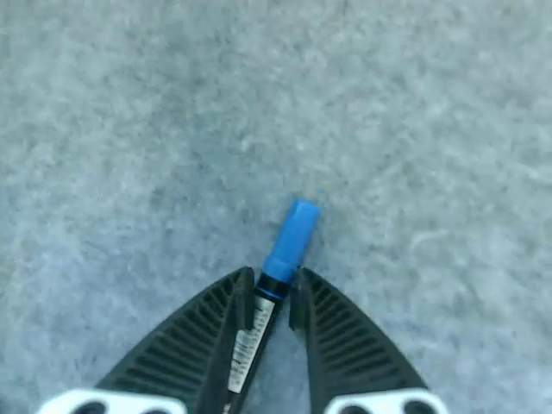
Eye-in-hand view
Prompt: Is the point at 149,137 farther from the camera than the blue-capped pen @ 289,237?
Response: Yep.

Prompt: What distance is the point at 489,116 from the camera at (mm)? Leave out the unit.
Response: 128

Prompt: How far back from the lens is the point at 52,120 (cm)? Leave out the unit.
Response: 16.6

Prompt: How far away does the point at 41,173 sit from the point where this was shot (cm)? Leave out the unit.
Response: 16.3

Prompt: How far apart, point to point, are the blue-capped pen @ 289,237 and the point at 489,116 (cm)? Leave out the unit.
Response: 7.7

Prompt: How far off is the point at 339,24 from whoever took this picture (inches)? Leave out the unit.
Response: 5.7

